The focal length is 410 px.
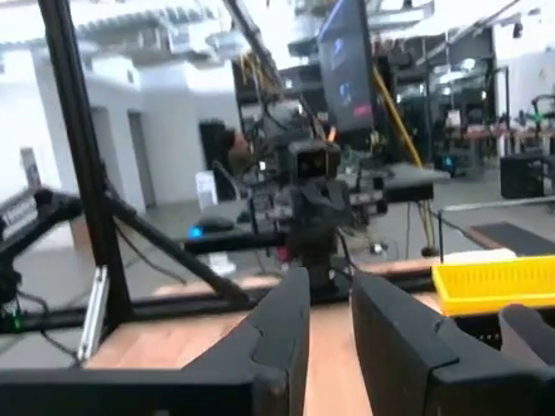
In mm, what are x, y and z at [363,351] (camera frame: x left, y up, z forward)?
(-21, -34, 96)

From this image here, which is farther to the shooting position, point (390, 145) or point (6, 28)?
point (6, 28)

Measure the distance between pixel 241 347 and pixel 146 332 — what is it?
688 millimetres

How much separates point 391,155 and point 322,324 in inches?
37.35

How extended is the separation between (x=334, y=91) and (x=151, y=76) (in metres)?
4.754

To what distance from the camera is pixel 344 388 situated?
18.21 inches

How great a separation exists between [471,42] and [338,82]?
4.878 m

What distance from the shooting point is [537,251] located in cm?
306.8

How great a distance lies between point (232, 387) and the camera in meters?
0.034

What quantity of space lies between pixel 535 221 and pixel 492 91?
2.074 meters

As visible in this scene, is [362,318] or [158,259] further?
[158,259]

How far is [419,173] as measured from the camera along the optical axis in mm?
1150

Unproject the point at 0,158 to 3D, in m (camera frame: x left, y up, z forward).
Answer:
(3.287, 0.592, 4.973)

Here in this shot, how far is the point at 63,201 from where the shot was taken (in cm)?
87.7

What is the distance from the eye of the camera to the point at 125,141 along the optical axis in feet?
18.070

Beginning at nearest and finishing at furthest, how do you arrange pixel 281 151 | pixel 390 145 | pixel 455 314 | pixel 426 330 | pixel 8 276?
pixel 426 330 → pixel 455 314 → pixel 281 151 → pixel 8 276 → pixel 390 145

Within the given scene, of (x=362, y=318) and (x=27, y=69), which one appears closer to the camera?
(x=362, y=318)

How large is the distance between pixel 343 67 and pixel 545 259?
2.891 ft

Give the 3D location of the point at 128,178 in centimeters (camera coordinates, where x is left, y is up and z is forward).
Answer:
(198.5, 39.4, 553.1)

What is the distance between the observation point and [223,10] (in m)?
4.912

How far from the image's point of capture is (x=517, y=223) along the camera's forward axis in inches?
152.91

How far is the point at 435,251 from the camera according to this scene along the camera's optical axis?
1.398 m

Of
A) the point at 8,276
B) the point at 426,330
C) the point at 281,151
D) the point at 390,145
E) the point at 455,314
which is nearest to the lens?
the point at 426,330
